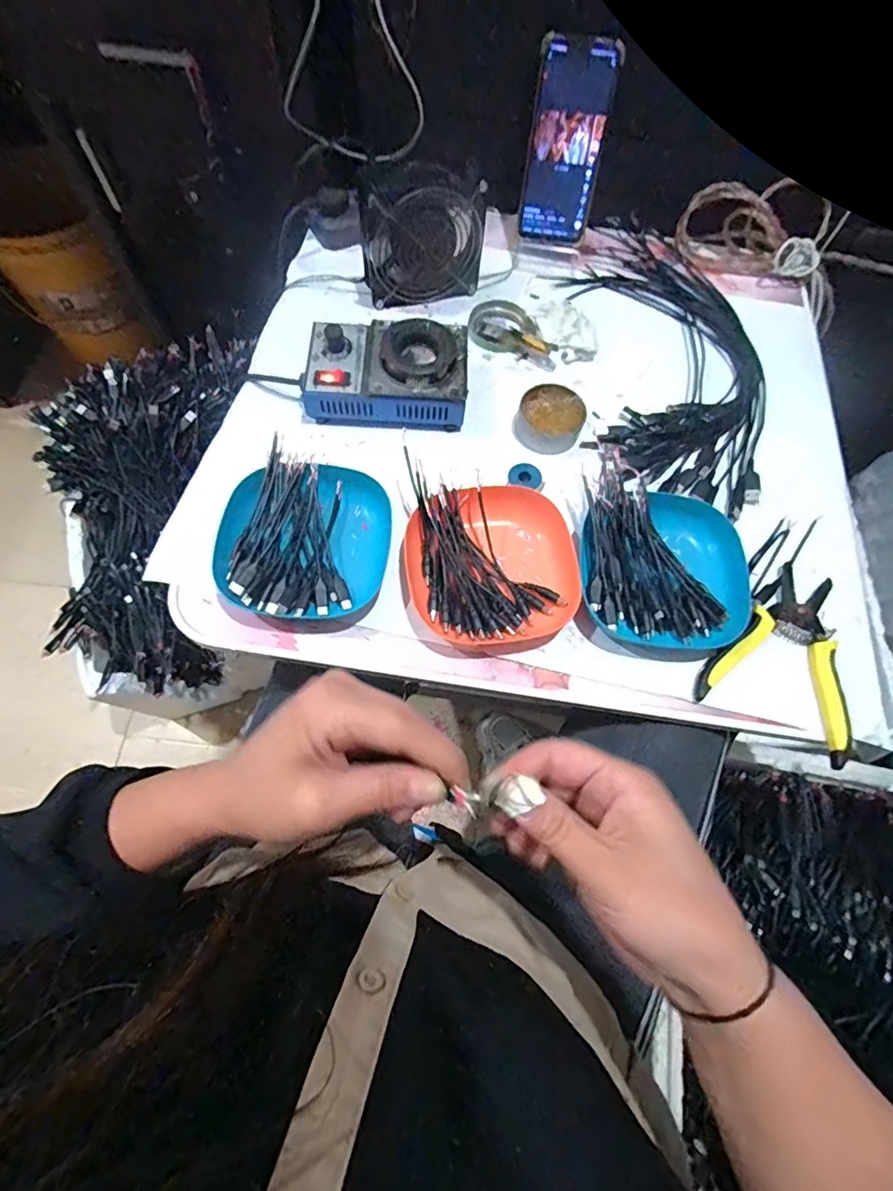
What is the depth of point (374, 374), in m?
0.484
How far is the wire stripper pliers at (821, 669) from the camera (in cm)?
44.7
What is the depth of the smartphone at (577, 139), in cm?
55.8
